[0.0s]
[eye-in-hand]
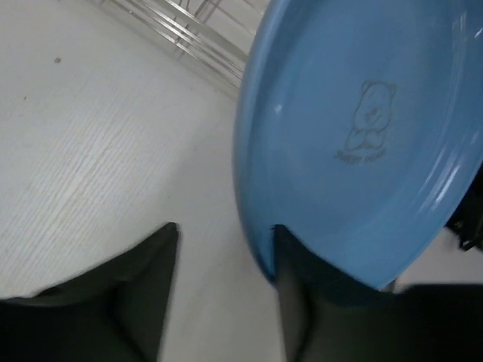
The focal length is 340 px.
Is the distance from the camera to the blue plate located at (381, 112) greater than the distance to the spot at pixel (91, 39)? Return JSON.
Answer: {"result": false}
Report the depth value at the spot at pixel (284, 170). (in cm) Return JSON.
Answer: {"result_cm": 16.5}
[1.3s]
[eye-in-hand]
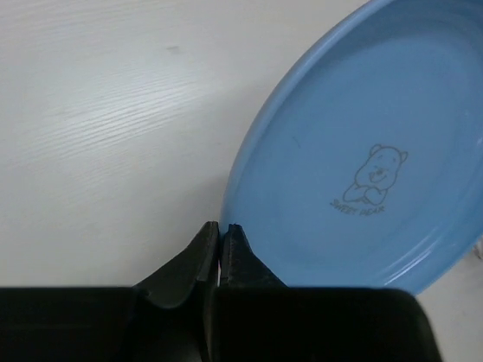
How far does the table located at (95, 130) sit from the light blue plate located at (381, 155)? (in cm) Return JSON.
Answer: {"result_cm": 25.5}
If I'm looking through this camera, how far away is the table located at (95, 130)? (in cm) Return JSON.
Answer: {"result_cm": 32.0}
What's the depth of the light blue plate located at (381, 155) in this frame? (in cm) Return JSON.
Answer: {"result_cm": 18.3}
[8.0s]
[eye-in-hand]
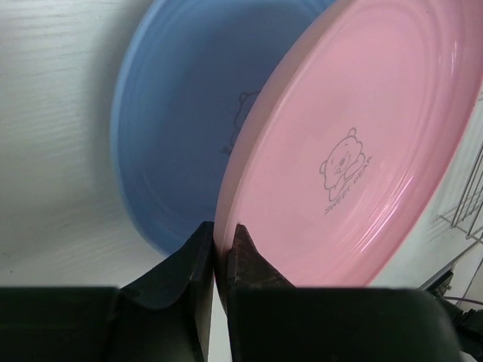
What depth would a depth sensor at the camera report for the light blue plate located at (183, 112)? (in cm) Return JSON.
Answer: {"result_cm": 18.8}
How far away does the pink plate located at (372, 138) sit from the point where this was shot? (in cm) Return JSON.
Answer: {"result_cm": 19.6}
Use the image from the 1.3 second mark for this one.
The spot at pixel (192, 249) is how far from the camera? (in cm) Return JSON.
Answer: {"result_cm": 10.9}
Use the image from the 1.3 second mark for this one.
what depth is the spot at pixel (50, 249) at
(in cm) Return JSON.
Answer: {"result_cm": 30.9}
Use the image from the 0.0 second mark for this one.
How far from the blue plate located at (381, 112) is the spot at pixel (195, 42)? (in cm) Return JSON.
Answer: {"result_cm": 30.1}
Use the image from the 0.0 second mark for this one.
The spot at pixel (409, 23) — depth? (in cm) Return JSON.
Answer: {"result_cm": 18.0}
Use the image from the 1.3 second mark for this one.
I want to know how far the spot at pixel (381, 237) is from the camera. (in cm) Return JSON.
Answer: {"result_cm": 21.8}
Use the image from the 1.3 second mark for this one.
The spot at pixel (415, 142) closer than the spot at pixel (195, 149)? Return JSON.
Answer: {"result": true}
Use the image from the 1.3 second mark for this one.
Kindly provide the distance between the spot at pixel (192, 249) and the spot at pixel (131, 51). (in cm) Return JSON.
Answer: {"result_cm": 28.1}
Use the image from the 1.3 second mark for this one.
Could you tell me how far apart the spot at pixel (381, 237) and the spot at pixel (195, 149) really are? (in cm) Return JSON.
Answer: {"result_cm": 20.1}
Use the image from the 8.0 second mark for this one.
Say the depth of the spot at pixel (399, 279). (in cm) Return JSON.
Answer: {"result_cm": 55.6}
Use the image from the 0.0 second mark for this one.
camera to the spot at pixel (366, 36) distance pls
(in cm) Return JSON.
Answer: {"result_cm": 16.7}
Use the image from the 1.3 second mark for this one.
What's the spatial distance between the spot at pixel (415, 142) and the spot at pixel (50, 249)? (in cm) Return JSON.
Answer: {"result_cm": 31.1}
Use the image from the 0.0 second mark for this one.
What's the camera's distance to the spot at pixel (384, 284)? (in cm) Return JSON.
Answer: {"result_cm": 20.2}
